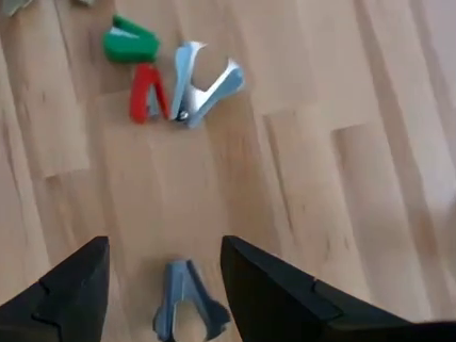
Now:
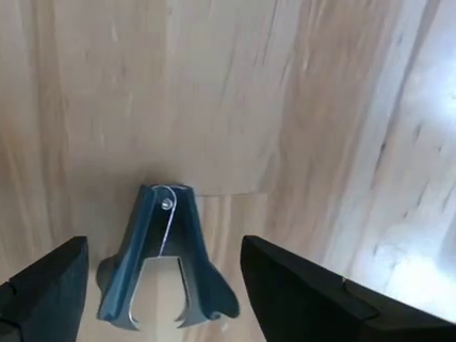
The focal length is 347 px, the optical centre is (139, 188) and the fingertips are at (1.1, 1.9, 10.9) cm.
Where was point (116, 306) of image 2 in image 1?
[165, 329]
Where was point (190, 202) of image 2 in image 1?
[193, 268]
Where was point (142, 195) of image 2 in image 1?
[166, 268]
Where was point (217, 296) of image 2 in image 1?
[220, 316]
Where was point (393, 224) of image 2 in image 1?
[322, 264]
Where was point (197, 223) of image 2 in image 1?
[199, 279]
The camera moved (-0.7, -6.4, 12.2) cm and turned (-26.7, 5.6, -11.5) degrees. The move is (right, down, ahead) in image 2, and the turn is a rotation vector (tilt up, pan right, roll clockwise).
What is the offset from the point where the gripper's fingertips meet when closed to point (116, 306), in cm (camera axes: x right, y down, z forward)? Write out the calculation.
In image 1: (165, 329)
Lens distortion: small
With the camera's turn undone = (165, 329) rotated by (26.7, -5.6, 11.5) degrees = (119, 160)
Parallax in y = 160 − 306 = -146 px
Pixels from centre = 160 − 188 = -28 px
Depth = (focal length × move down − pixels from centre × move ahead) / parallax = (347 × (-6.4) − (-28) × 12.2) / (-146) = (-2220.8 − (-341.6)) / (-146) = -1879.2 / (-146) = 12.9 cm
Right of the camera = (x − centre x) × depth / focal length = (116 − 139) × 12.9 / 347 = -0.9 cm
Down from the camera = (y − centre y) × depth / focal length = (306 − 188) × 12.9 / 347 = 4.4 cm
From the fingertips = (right, down, depth) − fingertips = (-0.9, 4.4, 12.9) − (1.1, 1.9, 10.9) = (-2.0, 2.5, 2.0) cm
Would closing now pinch that exact spot? no
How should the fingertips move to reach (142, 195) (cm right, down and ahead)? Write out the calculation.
In image 1: (166, 268)
Lens distortion: small
With the camera's turn undone = (166, 268) rotated by (26.7, -5.6, 11.5) degrees = (132, 105)
Parallax in y = 105 − 195 = -90 px
Pixels from centre = 105 − 188 = -83 px
Depth = (focal length × move down − pixels from centre × move ahead) / parallax = (347 × (-6.4) − (-83) × 12.2) / (-90) = (-2220.8 − (-1012.6)) / (-90) = -1208.2 / (-90) = 13.4 cm
Right of the camera = (x − centre x) × depth / focal length = (142 − 139) × 13.4 / 347 = 0.1 cm
Down from the camera = (y − centre y) × depth / focal length = (195 − 188) × 13.4 / 347 = 0.3 cm
From the fingertips = (right, down, depth) − fingertips = (0.1, 0.3, 13.4) − (1.1, 1.9, 10.9) = (-1.0, -1.6, 2.5) cm
Would closing now pinch that exact spot? no
